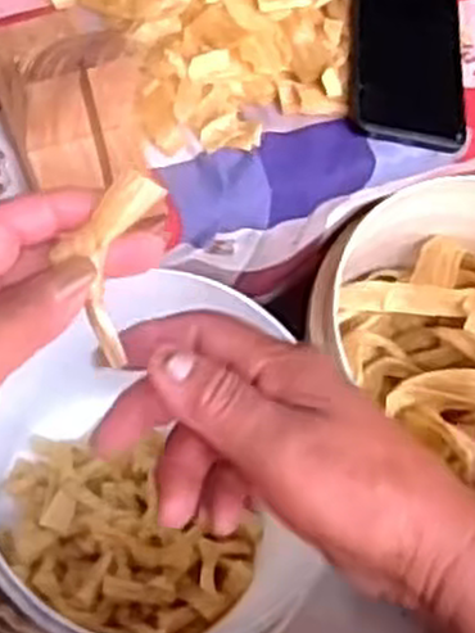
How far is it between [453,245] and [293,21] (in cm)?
26.5

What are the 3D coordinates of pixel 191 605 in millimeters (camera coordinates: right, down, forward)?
(-37, 217, 786)

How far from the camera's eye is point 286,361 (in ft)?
1.25

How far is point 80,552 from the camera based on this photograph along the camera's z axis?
0.81 m

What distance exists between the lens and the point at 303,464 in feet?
1.16

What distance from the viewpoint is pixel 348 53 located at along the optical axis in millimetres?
654

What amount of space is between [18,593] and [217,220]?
0.26 m

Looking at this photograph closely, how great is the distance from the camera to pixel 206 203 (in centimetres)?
60.9

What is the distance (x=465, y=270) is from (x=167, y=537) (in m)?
0.34

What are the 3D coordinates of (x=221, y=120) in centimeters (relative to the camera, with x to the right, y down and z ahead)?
(-1.0, -12.4, 60.9)

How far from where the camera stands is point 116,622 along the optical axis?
2.520ft

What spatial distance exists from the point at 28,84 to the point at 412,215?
0.42m

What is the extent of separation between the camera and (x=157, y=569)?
31.21 inches

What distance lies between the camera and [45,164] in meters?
0.56

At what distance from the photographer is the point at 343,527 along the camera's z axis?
1.166 ft

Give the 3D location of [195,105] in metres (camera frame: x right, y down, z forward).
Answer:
(-0.026, -0.134, 0.610)

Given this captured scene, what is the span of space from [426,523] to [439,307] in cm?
50.5
